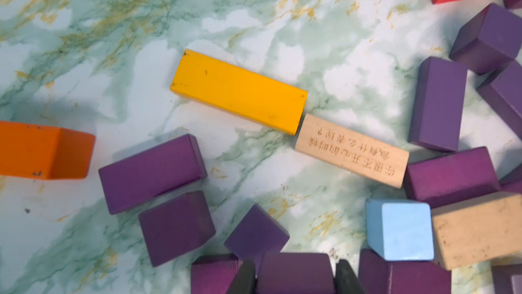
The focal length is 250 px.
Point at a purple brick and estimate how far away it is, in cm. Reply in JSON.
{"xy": [140, 177], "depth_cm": 15.7}
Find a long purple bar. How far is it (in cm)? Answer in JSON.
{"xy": [457, 177], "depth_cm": 16.8}
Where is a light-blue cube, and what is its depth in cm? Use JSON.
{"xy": [400, 239], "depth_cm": 14.5}
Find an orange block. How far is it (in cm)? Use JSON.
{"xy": [39, 149], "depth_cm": 14.2}
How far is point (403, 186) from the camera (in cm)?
17.8
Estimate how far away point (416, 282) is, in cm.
15.4
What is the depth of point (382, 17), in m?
0.200
